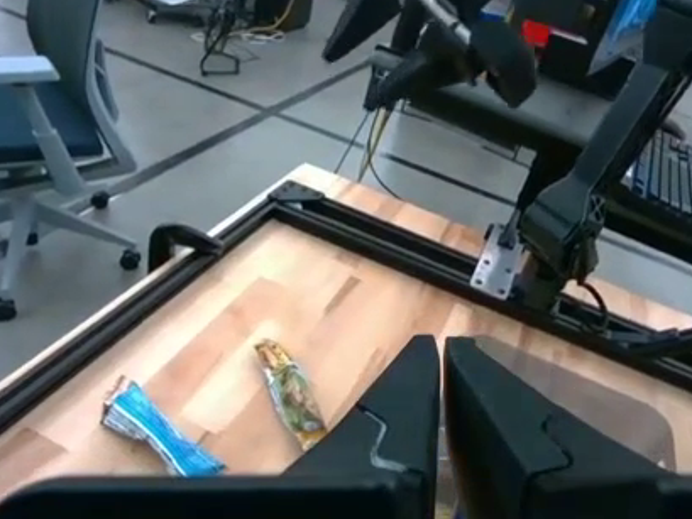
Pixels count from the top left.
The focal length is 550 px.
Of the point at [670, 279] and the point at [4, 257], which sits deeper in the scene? The point at [670, 279] sits farther back.
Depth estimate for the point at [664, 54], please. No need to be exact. About 52 cm from the camera.
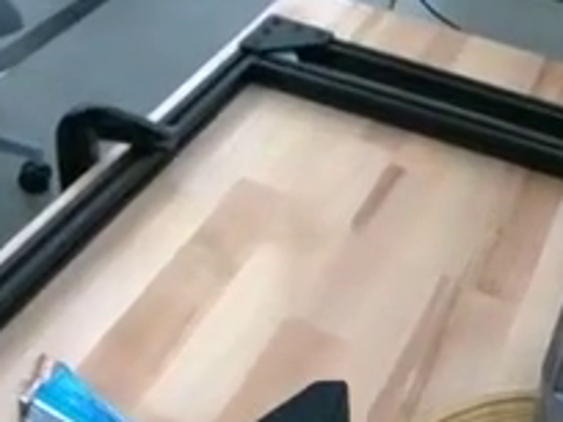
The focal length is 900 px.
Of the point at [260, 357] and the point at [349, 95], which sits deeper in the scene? The point at [349, 95] sits farther back.
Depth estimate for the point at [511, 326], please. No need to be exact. About 55 cm from the camera.
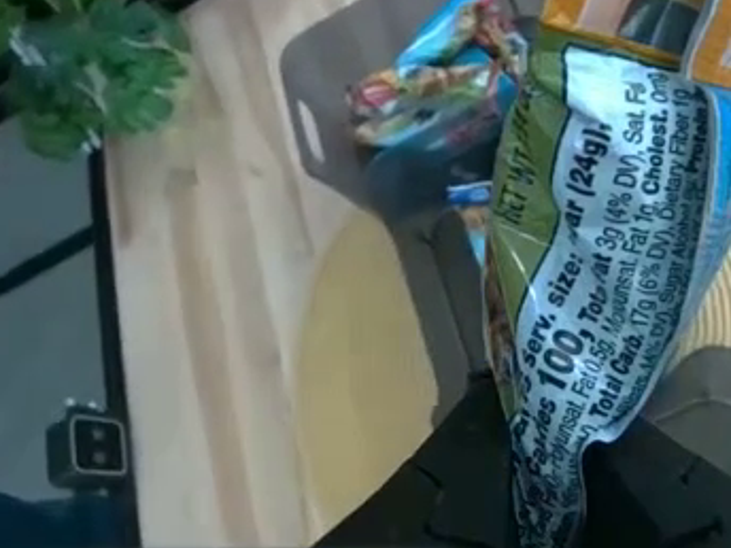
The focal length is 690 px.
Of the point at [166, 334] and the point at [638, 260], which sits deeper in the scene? The point at [166, 334] sits farther back.
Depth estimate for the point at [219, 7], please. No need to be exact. About 71 cm from the camera.
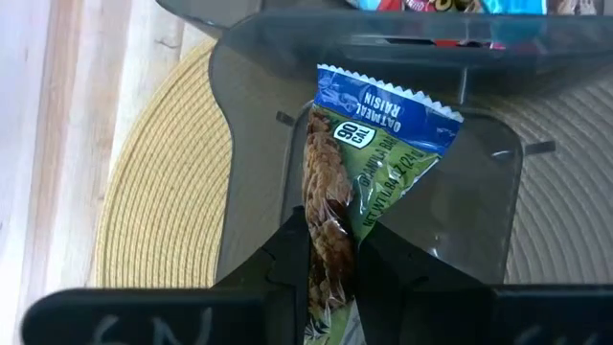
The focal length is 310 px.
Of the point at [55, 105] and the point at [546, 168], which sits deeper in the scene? The point at [55, 105] sits farther back.
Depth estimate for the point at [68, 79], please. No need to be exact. About 23 cm from the camera.
